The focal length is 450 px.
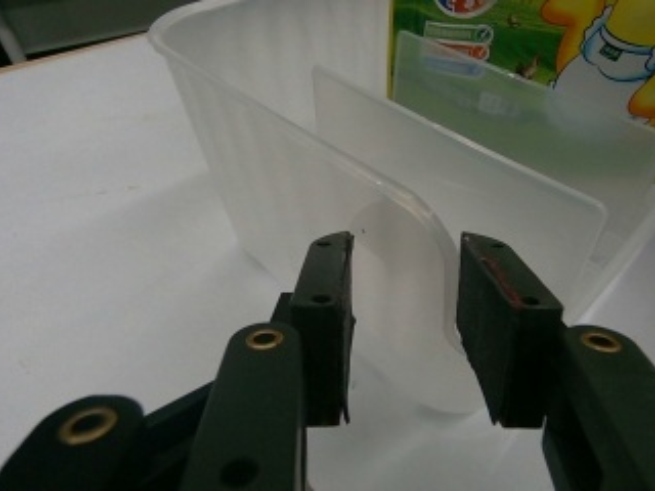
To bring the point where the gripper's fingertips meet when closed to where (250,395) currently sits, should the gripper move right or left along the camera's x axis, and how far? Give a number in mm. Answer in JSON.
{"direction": "left", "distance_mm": 29}

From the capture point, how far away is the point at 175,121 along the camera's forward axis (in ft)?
0.912

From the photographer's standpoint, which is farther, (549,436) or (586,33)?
(586,33)

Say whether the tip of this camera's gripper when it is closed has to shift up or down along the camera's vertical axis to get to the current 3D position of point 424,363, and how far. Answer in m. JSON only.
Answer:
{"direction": "down", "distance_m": 0.023}

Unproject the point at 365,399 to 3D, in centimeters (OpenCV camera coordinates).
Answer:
(1.3, 5.2, 14.8)

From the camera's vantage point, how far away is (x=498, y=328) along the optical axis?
0.245ft

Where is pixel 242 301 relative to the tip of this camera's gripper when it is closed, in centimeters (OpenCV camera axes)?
(-5.2, 1.5, 6.7)

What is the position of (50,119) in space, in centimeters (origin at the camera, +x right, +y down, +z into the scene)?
(-16.7, -7.6, 28.1)

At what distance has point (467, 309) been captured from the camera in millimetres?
88

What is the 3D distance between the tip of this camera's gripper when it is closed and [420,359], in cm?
2.2

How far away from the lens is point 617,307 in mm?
170

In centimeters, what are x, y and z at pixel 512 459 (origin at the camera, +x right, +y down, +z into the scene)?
(5.7, 6.6, 13.2)

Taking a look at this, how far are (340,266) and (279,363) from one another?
26 millimetres

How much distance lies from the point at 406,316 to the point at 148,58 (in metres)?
0.326

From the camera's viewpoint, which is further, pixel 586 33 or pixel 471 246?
pixel 586 33

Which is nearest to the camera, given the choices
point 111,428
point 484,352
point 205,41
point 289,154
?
point 111,428

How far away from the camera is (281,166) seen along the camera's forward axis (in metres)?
0.111

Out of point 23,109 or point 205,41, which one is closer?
point 205,41

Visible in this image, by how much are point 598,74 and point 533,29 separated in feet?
0.108

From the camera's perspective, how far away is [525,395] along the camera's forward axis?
7.4 cm

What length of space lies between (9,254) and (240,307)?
0.354 feet

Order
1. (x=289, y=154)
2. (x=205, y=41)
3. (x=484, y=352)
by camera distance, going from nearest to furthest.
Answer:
(x=484, y=352) < (x=289, y=154) < (x=205, y=41)

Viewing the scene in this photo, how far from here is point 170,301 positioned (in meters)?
0.181

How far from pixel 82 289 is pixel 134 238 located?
31 mm

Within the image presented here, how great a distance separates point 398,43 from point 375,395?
161 mm

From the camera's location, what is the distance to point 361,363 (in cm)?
15.6

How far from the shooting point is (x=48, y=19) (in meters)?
1.364
